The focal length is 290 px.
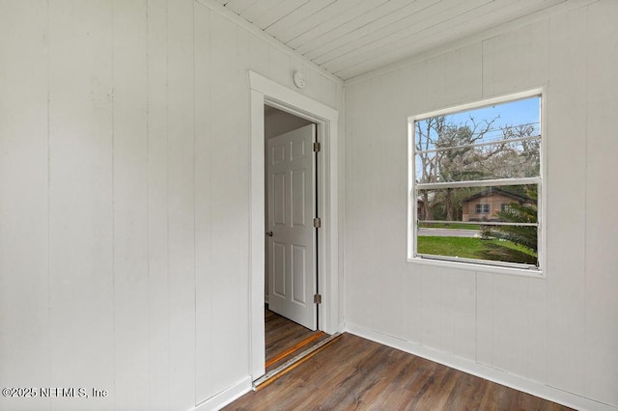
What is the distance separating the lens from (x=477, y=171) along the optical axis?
222 cm

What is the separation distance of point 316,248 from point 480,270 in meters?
1.38

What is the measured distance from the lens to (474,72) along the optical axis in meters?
2.15

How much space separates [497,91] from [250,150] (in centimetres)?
180

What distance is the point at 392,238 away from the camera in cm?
256

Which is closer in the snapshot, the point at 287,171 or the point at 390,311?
the point at 390,311

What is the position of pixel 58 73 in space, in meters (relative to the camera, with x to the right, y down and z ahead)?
(-1.07, -0.56, 1.23)

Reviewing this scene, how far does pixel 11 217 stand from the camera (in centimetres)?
113

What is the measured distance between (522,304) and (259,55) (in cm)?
254

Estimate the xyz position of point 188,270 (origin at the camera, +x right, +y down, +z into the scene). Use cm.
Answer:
(-70, 38, 167)

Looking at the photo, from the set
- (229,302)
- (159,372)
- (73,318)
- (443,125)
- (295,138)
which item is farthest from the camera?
(295,138)

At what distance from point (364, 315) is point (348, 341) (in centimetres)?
28

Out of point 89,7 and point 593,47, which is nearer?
point 89,7

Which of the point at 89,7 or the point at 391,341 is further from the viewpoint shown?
the point at 391,341

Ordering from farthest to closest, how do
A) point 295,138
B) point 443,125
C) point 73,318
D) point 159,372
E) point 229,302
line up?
1. point 295,138
2. point 443,125
3. point 229,302
4. point 159,372
5. point 73,318

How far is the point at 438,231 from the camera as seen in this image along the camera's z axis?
2396mm

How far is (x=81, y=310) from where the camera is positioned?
129 cm

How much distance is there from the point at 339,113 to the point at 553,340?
2413 millimetres

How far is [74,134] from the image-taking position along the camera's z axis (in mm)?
1270

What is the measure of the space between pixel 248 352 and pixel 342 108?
7.59 ft

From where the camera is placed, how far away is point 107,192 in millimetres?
1368

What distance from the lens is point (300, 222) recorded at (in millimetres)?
2951

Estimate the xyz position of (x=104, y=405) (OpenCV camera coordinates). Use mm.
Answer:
(-955, 937, 1351)
